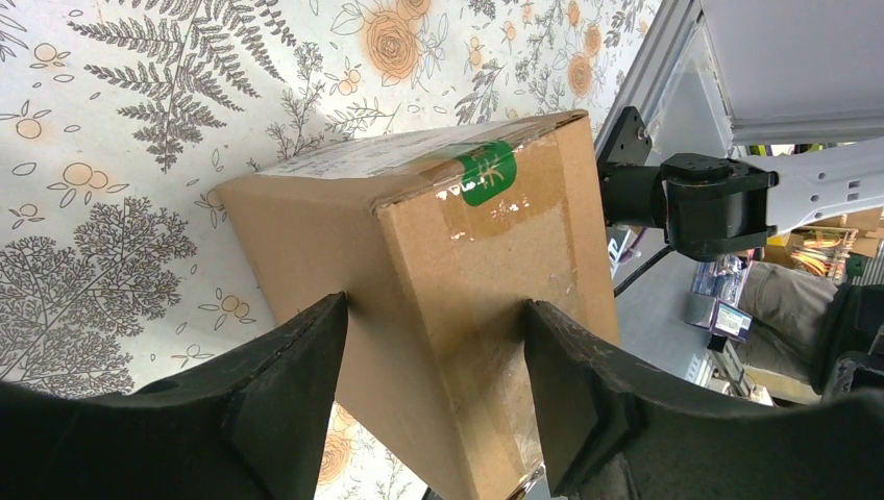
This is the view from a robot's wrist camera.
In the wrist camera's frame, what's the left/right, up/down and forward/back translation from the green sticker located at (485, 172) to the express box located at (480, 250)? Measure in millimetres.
left 1 millimetre, down 21 millimetres, forward 3 millimetres
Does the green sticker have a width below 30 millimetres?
yes
